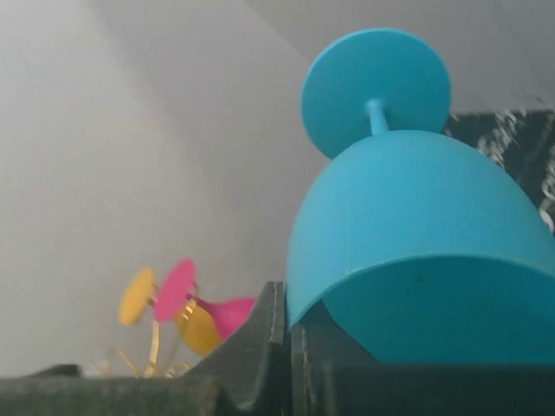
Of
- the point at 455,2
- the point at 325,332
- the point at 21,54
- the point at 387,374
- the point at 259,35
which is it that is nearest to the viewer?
the point at 387,374

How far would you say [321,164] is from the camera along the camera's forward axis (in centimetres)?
100.1

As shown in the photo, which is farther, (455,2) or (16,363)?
(16,363)

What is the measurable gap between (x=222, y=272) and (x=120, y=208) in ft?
0.72

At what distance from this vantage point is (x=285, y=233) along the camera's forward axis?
975mm

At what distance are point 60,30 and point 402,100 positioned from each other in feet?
2.13

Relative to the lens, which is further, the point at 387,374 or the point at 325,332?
the point at 325,332

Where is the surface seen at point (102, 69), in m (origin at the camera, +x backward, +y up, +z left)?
(-0.769, 0.208, 0.263)

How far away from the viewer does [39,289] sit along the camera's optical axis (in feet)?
2.48

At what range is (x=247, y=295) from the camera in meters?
0.94

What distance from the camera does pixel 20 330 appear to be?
74.9cm

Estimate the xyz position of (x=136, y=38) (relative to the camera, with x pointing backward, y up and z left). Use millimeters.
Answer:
(-789, 262, 218)

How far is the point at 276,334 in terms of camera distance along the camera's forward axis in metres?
0.10

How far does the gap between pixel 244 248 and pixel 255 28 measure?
396mm

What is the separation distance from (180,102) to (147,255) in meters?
0.26

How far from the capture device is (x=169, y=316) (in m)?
0.53

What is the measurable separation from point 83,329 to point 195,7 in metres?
0.55

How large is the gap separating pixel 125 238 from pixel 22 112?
23.7 centimetres

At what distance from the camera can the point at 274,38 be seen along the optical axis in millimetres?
914

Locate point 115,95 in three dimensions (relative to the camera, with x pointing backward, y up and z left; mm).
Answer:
(-784, 172, 249)

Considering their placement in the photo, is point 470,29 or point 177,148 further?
point 177,148

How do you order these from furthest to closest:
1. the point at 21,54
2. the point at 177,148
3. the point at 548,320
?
the point at 177,148 > the point at 21,54 > the point at 548,320

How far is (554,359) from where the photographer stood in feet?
0.41
